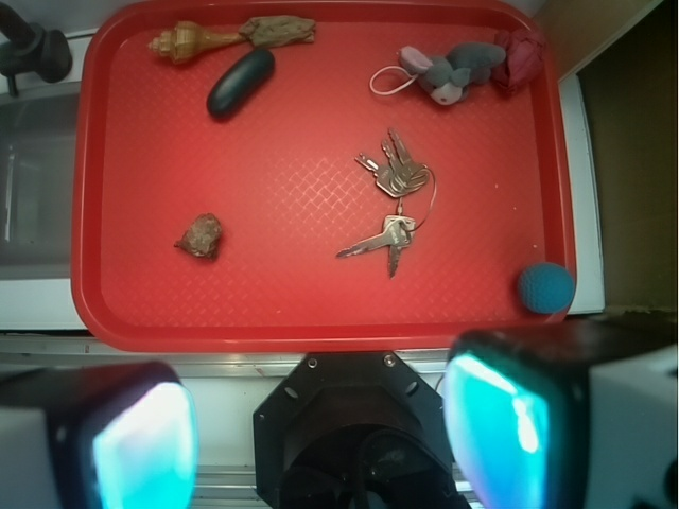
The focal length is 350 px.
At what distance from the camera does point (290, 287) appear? 29.4 cm
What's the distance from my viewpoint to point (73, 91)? 30.9 cm
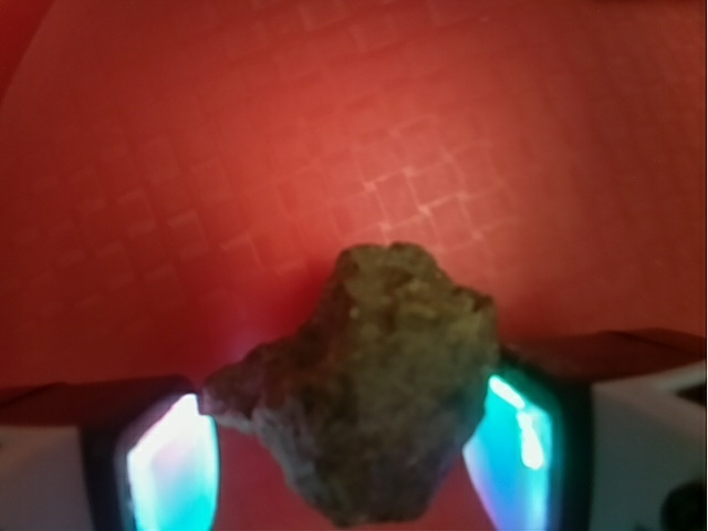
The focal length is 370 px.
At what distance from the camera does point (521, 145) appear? 9.8 cm
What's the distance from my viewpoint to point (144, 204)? 9.7 cm
